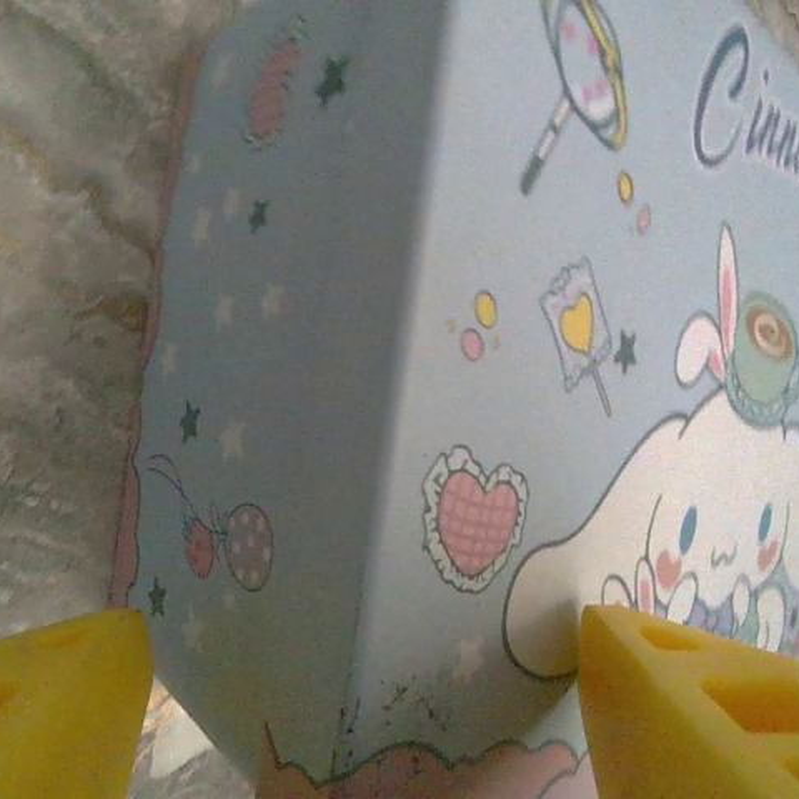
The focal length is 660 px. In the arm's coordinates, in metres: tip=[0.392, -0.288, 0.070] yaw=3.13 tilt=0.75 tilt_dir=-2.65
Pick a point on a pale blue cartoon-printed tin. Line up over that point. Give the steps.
Pale blue cartoon-printed tin: pixel (510, 345)
Where the gripper would land: (358, 646)
Gap right in the picture: about 0.007 m
Gap up in the picture: about 0.043 m
Picture right, in the arm's axes = (cos(yaw), sin(yaw)) = (cos(3.13), sin(3.13)) = (-1.000, 0.012)
Picture up, in the arm's axes = (-sin(yaw), cos(yaw)) = (-0.012, -1.000)
Move = gap right * picture right + gap up * picture up = 0.007 * (-1.000, 0.012) + 0.043 * (-0.012, -1.000) = (-0.008, -0.043) m
Goal = tip + move = (0.392, -0.288) + (-0.008, -0.043) = (0.384, -0.331) m
Length of the move = sqrt((-0.008)^2 + (-0.043)^2) = 0.044 m
Lined up already (within 0.02 m)? 0.044 >= 0.02, so no
